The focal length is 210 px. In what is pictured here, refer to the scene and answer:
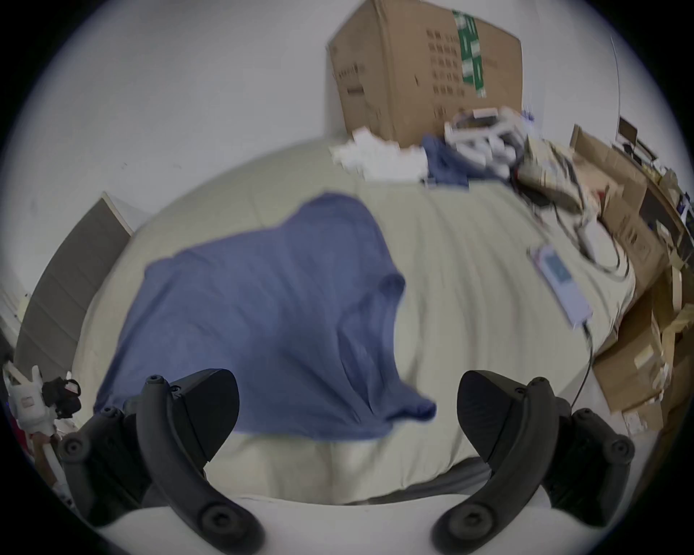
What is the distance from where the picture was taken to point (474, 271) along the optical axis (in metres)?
0.252

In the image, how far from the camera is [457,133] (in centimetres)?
36.6

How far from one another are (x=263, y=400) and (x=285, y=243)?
24.9cm

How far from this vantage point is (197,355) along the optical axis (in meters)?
0.236

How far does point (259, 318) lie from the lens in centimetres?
26.2

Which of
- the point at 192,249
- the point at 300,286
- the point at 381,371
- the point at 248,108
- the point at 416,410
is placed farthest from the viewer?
the point at 248,108

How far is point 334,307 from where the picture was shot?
253 millimetres

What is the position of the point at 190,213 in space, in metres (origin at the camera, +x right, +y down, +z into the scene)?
(-0.586, -0.245, 0.602)

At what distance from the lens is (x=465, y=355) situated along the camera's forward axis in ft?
0.620

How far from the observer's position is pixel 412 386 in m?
0.183

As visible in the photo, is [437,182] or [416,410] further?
[437,182]

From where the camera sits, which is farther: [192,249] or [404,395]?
[192,249]

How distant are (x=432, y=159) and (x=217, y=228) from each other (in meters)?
0.553

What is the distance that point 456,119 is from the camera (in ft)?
1.342

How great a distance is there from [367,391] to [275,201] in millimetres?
459

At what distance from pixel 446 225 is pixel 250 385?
372 millimetres

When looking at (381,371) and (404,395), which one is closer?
(404,395)

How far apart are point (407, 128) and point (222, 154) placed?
922 mm

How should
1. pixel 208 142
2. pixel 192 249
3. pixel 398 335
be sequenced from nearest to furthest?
pixel 398 335 < pixel 192 249 < pixel 208 142

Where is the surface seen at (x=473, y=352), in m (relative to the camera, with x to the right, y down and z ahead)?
(0.139, 0.082, 0.189)

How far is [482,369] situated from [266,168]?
856mm

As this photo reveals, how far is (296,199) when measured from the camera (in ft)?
1.479

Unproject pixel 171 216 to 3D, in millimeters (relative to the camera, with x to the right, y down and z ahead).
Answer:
(-782, -277, 671)
